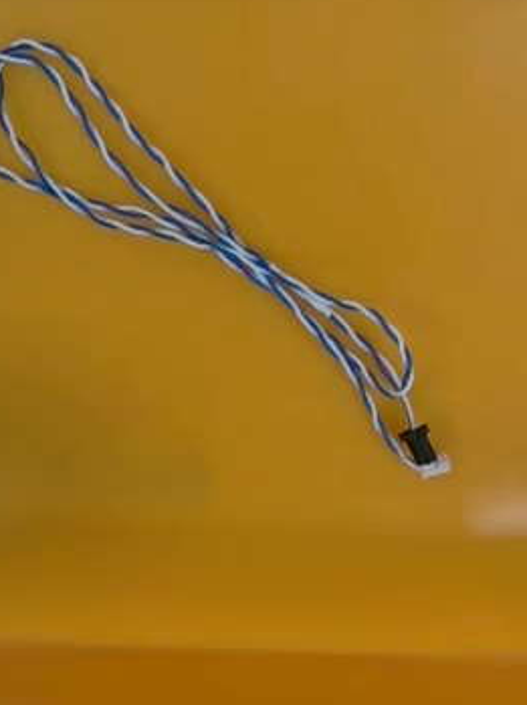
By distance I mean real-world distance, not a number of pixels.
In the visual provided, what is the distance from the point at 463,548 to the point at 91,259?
0.137m

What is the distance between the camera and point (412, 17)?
7.16 inches

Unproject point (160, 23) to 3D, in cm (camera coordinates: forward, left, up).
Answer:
(18.5, 2.4, 7.6)

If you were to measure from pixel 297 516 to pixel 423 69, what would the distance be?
127 mm

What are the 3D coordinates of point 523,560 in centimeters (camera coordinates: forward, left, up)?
(23.9, -7.9, -6.3)

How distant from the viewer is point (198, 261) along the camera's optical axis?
0.676ft

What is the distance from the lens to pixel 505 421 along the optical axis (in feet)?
0.724

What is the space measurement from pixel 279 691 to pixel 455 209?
0.155 meters

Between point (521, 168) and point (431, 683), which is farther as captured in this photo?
point (431, 683)

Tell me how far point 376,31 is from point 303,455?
0.113 m

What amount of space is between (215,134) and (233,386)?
0.067 m

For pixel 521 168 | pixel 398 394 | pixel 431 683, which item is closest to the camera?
pixel 521 168

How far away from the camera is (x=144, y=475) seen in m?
0.231

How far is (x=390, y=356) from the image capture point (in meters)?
0.214

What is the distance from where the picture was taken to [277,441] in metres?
0.225

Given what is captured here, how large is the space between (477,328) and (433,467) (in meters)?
0.042

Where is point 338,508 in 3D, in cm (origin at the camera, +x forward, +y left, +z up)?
(23.4, -2.2, -4.6)

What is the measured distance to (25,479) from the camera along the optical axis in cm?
23.4

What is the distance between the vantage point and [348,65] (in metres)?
0.187

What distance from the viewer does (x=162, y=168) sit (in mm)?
197

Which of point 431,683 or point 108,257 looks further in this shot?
point 431,683

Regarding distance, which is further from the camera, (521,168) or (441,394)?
(441,394)

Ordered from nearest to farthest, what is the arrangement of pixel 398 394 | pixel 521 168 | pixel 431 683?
pixel 521 168, pixel 398 394, pixel 431 683
